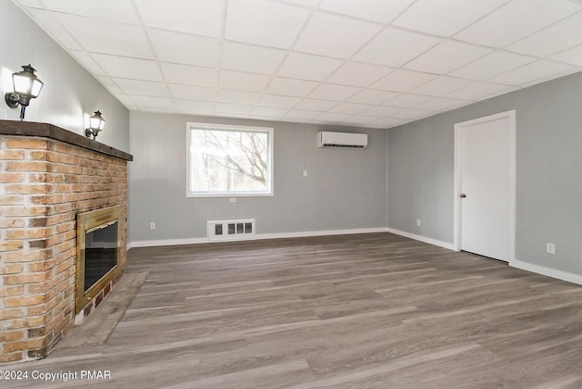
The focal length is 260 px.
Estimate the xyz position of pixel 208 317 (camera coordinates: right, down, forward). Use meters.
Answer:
(-0.70, 1.04, 2.18)

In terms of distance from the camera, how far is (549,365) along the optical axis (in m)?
1.61

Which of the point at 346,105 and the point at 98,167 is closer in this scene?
the point at 98,167

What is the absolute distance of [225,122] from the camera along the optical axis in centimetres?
503

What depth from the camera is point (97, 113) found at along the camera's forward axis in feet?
10.0

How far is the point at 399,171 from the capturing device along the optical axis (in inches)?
227

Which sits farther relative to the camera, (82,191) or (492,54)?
(492,54)

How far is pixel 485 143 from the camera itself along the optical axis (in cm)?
402

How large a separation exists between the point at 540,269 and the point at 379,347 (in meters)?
3.01

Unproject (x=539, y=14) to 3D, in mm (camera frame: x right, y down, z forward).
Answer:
(1885, -1363, 1971)

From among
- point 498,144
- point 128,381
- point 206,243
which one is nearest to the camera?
point 128,381

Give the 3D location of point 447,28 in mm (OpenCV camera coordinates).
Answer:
(1297, -1378, 2158)

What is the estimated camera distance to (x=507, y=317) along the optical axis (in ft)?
7.23

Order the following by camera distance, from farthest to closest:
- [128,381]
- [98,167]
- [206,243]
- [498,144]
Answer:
[206,243]
[498,144]
[98,167]
[128,381]

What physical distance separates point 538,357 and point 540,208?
2.44 metres

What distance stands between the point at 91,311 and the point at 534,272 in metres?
5.00

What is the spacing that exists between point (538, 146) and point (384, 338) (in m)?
3.33

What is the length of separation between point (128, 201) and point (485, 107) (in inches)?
237

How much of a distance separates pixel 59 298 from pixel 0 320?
0.28 metres

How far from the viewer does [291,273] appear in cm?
326

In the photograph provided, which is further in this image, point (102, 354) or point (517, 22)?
point (517, 22)

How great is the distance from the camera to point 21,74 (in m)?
1.76

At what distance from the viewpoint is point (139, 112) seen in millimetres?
4607
